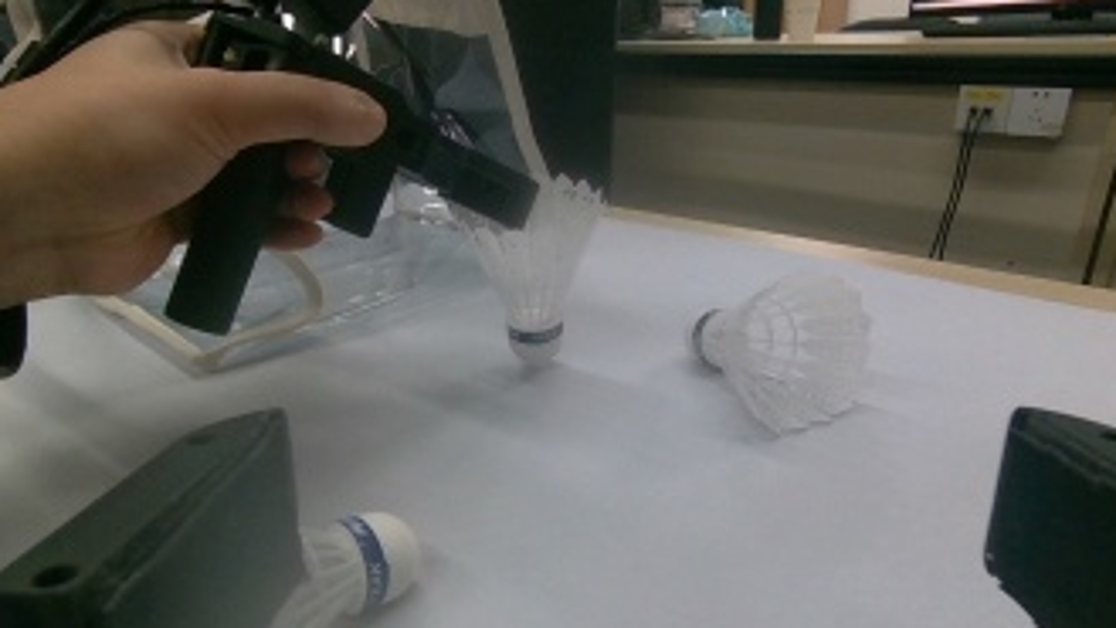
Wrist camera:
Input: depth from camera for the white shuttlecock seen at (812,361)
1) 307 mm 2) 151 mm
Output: 1
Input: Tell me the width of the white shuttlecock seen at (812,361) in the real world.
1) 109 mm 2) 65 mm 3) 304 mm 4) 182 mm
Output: 2
